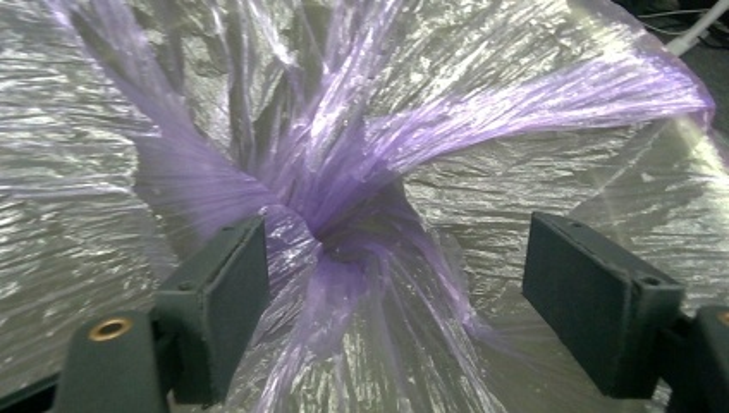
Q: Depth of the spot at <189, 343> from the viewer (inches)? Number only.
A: 2.5
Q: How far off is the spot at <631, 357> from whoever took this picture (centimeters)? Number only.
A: 6.6
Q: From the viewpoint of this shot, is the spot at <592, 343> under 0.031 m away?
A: No
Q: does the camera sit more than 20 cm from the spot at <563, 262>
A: No
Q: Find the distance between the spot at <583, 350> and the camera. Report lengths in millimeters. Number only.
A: 76
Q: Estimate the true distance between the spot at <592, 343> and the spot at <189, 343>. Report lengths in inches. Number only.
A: 3.0
